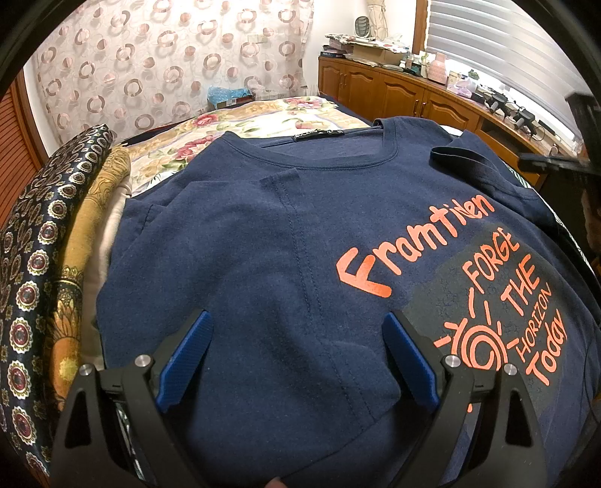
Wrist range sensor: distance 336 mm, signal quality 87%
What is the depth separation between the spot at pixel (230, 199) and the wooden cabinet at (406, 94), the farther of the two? Approx. 94.4 centimeters
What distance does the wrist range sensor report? The wrist range sensor reports a distance of 336 mm.
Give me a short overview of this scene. A dark garment with orange lettering is laid out in front of a gripper with blue pads. Folded patterned fabrics lie to the left, with a floral cloth and a patterned curtain behind. At the back right, a wooden cabinet holds many small items beneath a window with a blind.
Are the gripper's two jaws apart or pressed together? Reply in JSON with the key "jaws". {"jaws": "apart"}
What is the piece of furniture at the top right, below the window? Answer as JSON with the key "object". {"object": "wooden cabinet"}
